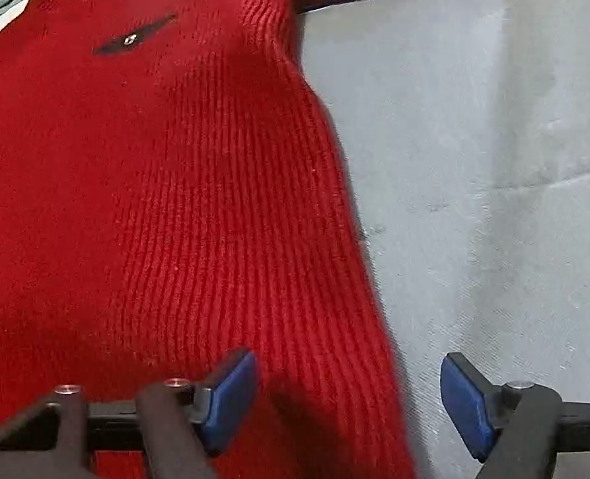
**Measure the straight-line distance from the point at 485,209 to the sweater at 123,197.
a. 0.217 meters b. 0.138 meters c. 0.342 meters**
a

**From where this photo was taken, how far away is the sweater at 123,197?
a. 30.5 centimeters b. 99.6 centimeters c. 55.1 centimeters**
a

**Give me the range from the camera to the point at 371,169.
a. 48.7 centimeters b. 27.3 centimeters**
b

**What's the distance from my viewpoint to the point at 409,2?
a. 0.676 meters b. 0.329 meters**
b

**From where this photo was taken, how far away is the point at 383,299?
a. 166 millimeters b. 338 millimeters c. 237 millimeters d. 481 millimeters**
c

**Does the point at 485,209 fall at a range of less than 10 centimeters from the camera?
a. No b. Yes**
a

